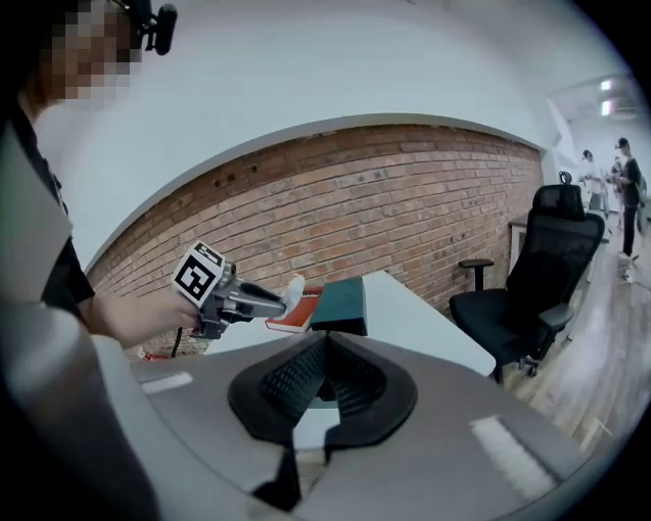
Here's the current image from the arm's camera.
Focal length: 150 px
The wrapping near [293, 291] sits 28.4 centimeters from the camera.
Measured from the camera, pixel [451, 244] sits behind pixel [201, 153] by 31.9 centimeters.
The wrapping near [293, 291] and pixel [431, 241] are 80.1 centimeters apart.
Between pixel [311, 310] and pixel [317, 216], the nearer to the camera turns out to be pixel [311, 310].
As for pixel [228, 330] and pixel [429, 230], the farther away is pixel [429, 230].
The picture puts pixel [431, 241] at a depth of 73.8 centimeters.
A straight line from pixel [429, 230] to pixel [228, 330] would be 109.5 centimeters long.
